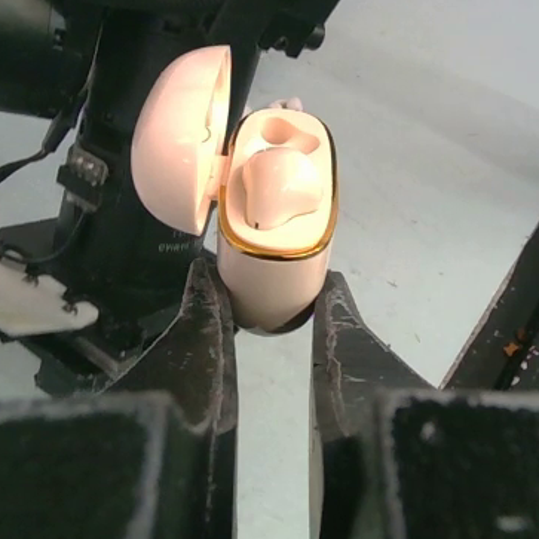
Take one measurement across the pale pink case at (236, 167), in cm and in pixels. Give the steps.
Actual size ≈ 5.0 cm
Endpoints: (161, 74), (324, 276)
Size in pixels = √((324 − 161)² + (276 − 74)²) = 260 px
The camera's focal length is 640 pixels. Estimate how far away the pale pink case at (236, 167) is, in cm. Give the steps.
Distance from the camera = focal length × actual size / size in pixels = 640 × 5.0 / 260 = 12.3 cm
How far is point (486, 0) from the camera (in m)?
0.68
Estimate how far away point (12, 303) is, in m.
0.20
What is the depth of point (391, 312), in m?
0.40
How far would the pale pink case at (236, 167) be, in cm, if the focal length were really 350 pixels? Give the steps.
Distance from the camera = focal length × actual size / size in pixels = 350 × 5.0 / 260 = 6.7 cm
